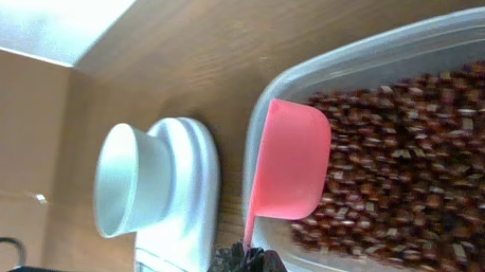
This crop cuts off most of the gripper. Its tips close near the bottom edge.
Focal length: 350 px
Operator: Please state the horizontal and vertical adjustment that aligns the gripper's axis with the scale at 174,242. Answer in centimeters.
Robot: To center the scale at 174,242 on the tool axis, the gripper moves 8.7 cm left and 17.8 cm down.
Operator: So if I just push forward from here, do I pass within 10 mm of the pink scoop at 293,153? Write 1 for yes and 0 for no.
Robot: 0
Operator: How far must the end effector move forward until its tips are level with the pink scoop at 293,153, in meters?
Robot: Something like 0.029 m.
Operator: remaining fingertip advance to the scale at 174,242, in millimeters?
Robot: About 216 mm along the axis.
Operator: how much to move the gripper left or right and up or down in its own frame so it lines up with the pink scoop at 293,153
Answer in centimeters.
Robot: Move the gripper 1.3 cm right and 2.1 cm up.
